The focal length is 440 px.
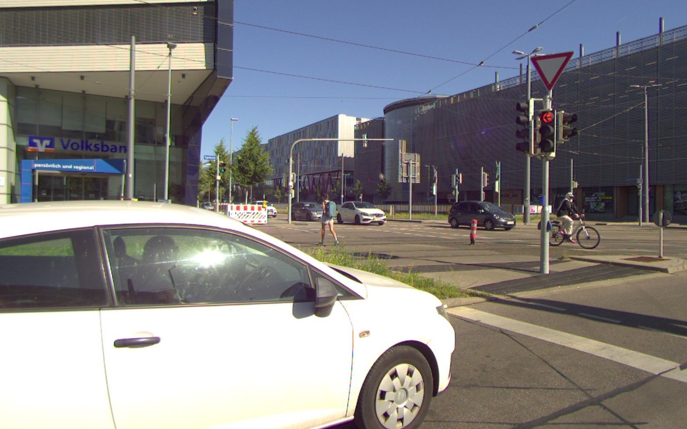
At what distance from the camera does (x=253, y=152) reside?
35893 millimetres

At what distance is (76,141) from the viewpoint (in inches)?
1167

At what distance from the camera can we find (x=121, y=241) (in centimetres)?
225

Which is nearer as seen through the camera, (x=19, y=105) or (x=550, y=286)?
(x=550, y=286)

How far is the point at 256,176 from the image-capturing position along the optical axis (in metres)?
35.9

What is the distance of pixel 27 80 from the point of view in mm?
27479

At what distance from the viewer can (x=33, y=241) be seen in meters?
1.91

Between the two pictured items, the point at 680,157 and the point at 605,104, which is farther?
the point at 605,104

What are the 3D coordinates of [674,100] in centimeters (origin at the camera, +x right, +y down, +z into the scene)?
(4123, -1376, 5601)

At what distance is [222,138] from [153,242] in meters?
44.1

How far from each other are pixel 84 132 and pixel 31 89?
4.01m

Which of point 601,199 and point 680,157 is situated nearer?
point 680,157

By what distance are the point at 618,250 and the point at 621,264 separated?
3208mm

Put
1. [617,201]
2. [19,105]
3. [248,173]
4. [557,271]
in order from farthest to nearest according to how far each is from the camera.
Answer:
[617,201] > [248,173] > [19,105] > [557,271]

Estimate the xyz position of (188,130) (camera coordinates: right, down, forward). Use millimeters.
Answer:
(-10919, -5713, 30604)

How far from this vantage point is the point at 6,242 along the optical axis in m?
1.84

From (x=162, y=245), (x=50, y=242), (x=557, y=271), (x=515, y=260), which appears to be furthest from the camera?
(x=515, y=260)

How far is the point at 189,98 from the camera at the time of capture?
1252 inches

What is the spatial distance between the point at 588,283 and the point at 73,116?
107 feet

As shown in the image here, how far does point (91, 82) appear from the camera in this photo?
1099 inches

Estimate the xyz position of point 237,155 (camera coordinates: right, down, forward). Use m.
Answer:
(-8.61, -4.59, 35.42)

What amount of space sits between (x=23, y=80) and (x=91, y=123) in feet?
14.8

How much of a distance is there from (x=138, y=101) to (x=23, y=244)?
34.0m
